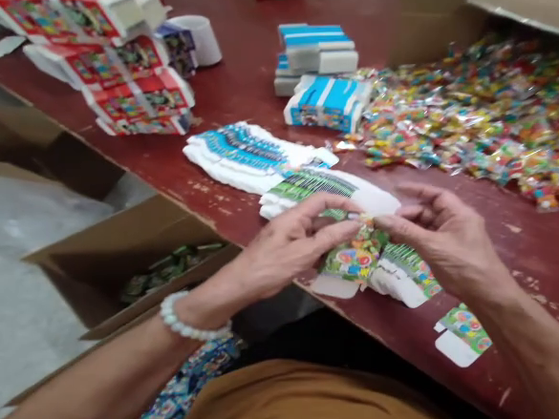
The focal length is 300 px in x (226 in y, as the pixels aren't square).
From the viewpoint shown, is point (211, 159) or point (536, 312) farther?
point (211, 159)

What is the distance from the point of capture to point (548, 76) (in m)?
0.441

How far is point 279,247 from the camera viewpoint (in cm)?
22.7

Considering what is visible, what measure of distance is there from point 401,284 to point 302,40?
56.7 centimetres

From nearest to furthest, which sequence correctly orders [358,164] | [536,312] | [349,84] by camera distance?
[536,312] < [358,164] < [349,84]

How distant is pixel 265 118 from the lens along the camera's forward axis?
0.611 metres

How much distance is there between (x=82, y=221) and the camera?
49.86 inches

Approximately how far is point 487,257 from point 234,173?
0.390 meters

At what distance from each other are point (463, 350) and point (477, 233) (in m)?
0.208

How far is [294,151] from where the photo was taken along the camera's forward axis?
512 millimetres

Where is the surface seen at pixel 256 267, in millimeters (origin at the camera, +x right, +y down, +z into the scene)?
(-15, 56, 222)

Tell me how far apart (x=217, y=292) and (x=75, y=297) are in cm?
93.0

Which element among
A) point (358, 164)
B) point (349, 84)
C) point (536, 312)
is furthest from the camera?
point (349, 84)

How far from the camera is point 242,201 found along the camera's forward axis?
18.99 inches

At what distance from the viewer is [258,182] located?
477 millimetres

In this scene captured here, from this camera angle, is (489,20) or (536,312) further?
(489,20)

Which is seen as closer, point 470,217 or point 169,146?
point 470,217

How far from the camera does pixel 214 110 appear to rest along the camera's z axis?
2.126 ft

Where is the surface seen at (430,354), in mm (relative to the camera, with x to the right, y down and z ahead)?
(166, 213, 297)

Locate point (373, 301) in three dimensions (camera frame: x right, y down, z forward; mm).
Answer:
(116, 150, 349)

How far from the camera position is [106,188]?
1471 mm

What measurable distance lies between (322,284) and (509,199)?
36.6 centimetres

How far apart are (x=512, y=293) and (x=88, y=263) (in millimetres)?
1014
